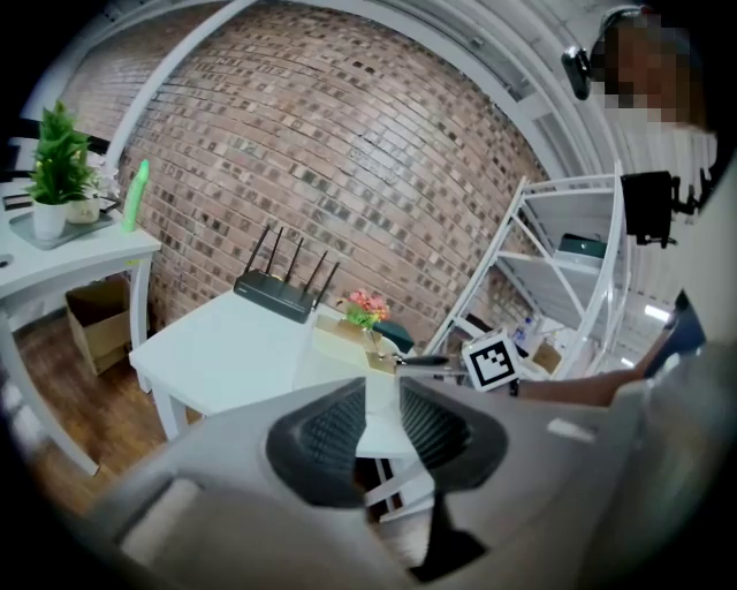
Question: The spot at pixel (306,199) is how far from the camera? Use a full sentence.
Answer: Relative to the camera, the spot at pixel (306,199) sits at a depth of 628 millimeters.

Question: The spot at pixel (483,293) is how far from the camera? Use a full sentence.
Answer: Relative to the camera, the spot at pixel (483,293) sits at a depth of 921 millimeters.

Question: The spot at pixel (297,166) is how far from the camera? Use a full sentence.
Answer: Relative to the camera, the spot at pixel (297,166) sits at a depth of 579 millimeters.

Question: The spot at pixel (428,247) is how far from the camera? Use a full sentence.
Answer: Relative to the camera, the spot at pixel (428,247) sits at a depth of 786 millimeters.

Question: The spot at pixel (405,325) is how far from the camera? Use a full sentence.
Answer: Relative to the camera, the spot at pixel (405,325) sits at a depth of 879 millimeters.

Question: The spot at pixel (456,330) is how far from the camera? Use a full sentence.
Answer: Relative to the camera, the spot at pixel (456,330) sits at a depth of 950 millimeters.

